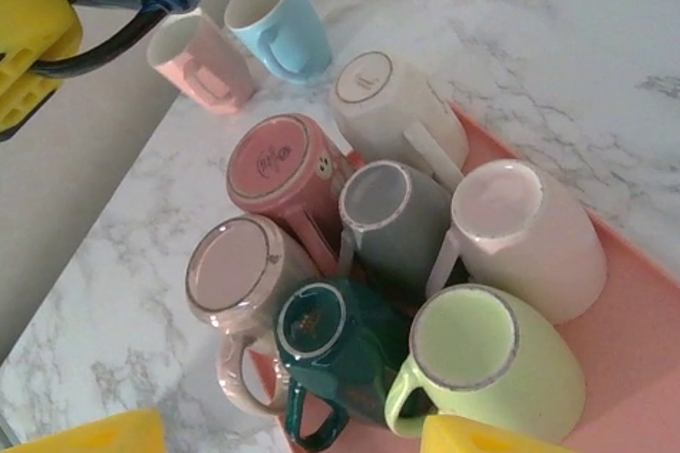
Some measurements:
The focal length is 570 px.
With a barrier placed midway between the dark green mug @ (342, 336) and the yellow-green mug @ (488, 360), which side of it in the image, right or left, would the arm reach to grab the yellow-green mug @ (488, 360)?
right
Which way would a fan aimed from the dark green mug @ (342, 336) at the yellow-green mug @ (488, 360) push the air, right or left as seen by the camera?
right
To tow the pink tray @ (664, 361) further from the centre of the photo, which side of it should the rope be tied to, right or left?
right
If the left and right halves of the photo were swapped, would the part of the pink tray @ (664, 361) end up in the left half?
yes
